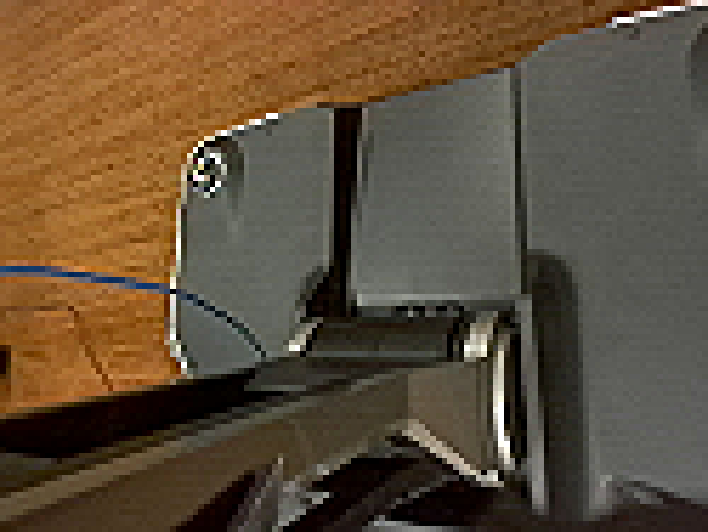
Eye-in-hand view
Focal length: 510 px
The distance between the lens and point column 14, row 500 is 12.3 centimetres.
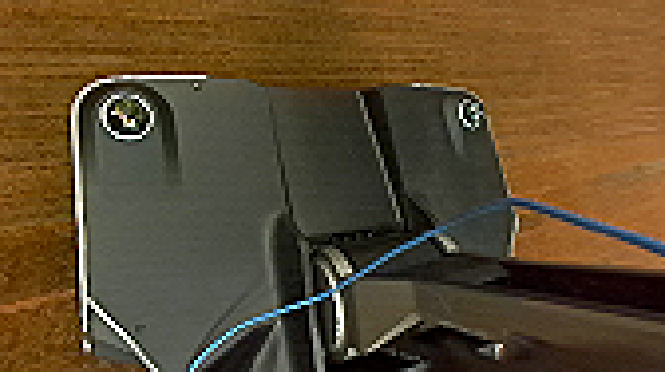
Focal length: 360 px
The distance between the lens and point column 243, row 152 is 46.2 centimetres.
